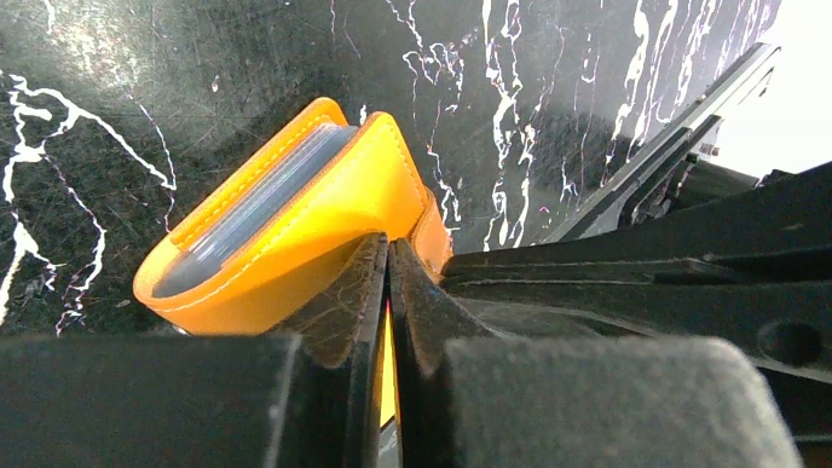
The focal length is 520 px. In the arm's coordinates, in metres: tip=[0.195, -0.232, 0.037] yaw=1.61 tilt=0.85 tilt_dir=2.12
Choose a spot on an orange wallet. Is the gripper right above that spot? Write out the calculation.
Orange wallet: pixel (223, 295)
Spot straight below the gripper: (321, 206)
Offset right in the image ≈ -0.049 m
Offset up in the image ≈ 0.010 m, ignoring height (the point only appears below the landing spot because of the viewpoint)
Image right, in the arm's axes = (cos(yaw), sin(yaw)) = (cos(1.61), sin(1.61)) = (-0.039, 0.999)
Image up, in the arm's axes = (-sin(yaw), cos(yaw)) = (-0.999, -0.039)
Move = offset right × image right + offset up × image up = -0.049 × (-0.039, 0.999) + 0.010 × (-0.999, -0.039) = (-0.008, -0.049) m
Target = tip + move = (0.195, -0.232) + (-0.008, -0.049) = (0.187, -0.281) m
Distance to move = √((-0.008)² + (-0.049)²) = 0.050 m
Lined up (within 0.02 m)? 0.050 ≥ 0.02, so no
